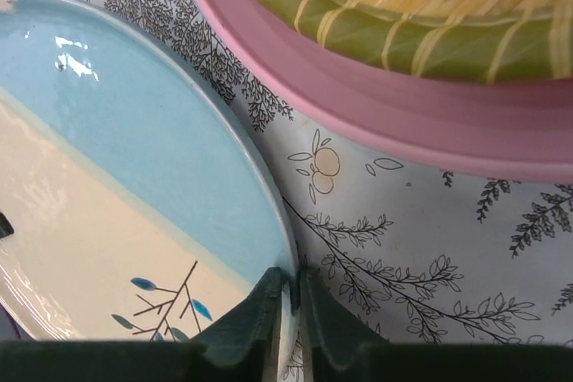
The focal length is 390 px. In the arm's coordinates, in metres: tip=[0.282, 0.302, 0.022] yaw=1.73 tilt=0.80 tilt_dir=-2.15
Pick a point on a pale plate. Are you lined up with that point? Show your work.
Pale plate: pixel (135, 190)
Going straight down, the gripper lands at: (290, 274)
Error right in the image ≈ -0.070 m
Error up in the image ≈ 0.025 m
Image right, in the arm's axes = (cos(yaw), sin(yaw)) = (cos(1.73), sin(1.73)) = (-0.159, 0.987)
Image up, in the arm's axes = (-sin(yaw), cos(yaw)) = (-0.987, -0.159)
Move = error right · image right + error up · image up = -0.070 · (-0.159, 0.987) + 0.025 · (-0.987, -0.159) = (-0.014, -0.073) m
Target = tip + move = (0.282, 0.302) + (-0.014, -0.073) = (0.268, 0.229) m
Distance to move = √((-0.014)² + (-0.073)²) = 0.074 m
Lined up (within 0.02 m)? 0.074 ≥ 0.02, so no
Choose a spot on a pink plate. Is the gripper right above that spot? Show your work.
Pink plate: pixel (535, 132)
Going straight down, the gripper lands at: (290, 274)
Error right in the image ≈ 0.074 m
Error up in the image ≈ 0.063 m
Image right, in the arm's axes = (cos(yaw), sin(yaw)) = (cos(1.73), sin(1.73)) = (-0.159, 0.987)
Image up, in the arm's axes = (-sin(yaw), cos(yaw)) = (-0.987, -0.159)
Move = error right · image right + error up · image up = 0.074 · (-0.159, 0.987) + 0.063 · (-0.987, -0.159) = (-0.074, 0.063) m
Target = tip + move = (0.282, 0.302) + (-0.074, 0.063) = (0.208, 0.365) m
Distance to move = √((-0.074)² + 0.063²) = 0.097 m
Lined up (within 0.02 m)? 0.097 ≥ 0.02, so no
